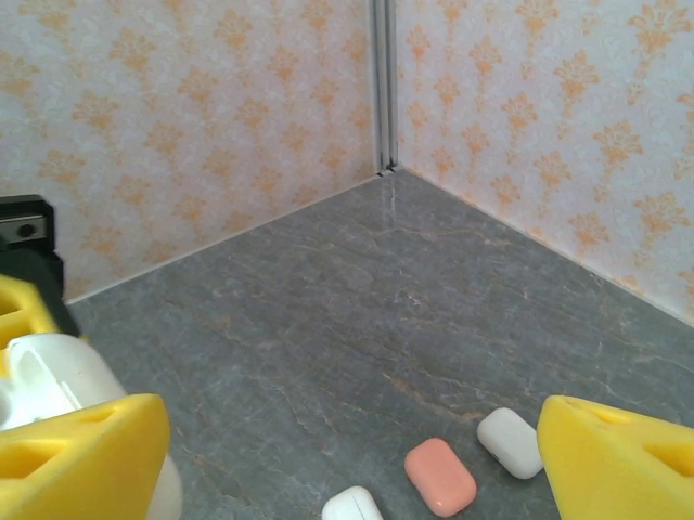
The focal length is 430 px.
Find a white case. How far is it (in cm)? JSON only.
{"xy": [504, 433], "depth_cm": 37.6}
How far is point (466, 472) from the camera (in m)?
0.35
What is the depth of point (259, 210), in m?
0.80
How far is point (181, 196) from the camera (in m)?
0.70
